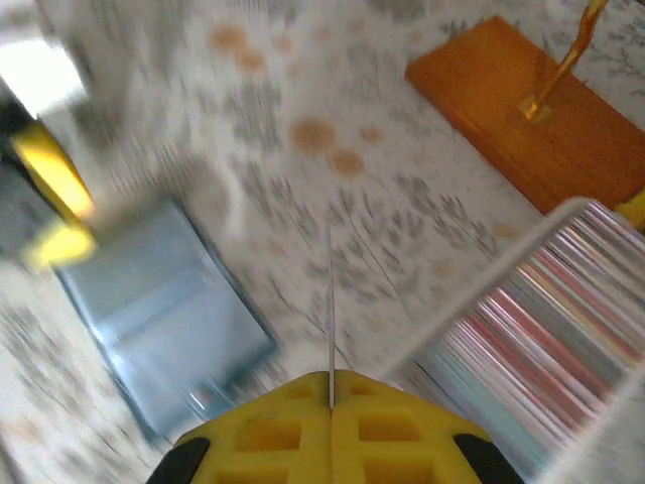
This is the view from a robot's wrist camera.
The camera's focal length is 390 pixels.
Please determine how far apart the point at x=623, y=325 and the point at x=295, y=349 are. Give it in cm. 20.7
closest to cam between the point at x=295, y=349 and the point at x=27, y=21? point at x=27, y=21
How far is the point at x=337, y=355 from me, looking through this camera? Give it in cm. 27.9
